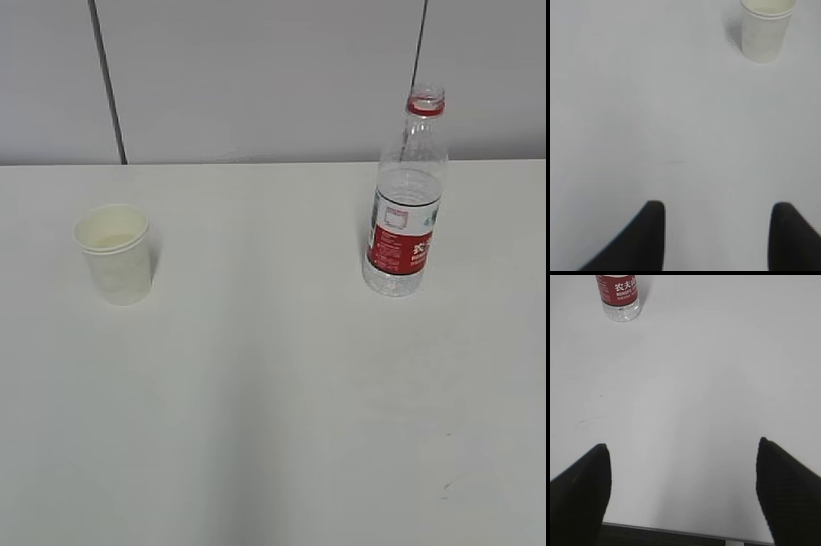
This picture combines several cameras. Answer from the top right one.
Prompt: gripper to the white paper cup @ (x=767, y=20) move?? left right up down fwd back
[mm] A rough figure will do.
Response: 59 millimetres right / 27 millimetres up / 360 millimetres forward.

